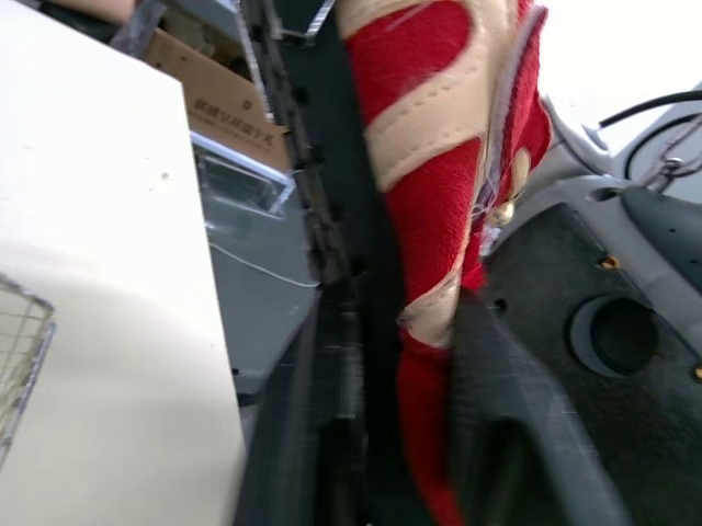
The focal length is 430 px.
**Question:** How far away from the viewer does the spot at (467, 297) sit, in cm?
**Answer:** 8.0 cm

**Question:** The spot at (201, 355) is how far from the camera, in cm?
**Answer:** 34.4 cm

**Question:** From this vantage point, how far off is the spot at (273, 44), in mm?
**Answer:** 89 mm

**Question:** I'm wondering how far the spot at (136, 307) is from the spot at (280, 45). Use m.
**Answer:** 0.303 m

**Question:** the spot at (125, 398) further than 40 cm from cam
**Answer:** no

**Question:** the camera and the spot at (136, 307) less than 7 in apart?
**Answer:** no

